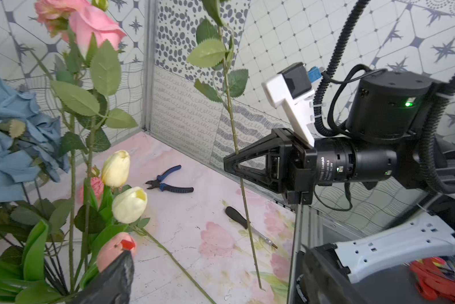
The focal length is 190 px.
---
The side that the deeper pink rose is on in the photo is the left.
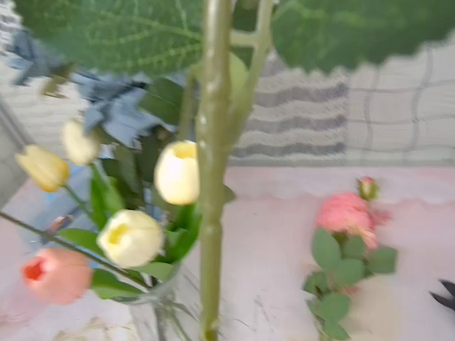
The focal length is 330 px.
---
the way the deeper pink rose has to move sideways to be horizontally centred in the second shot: left.
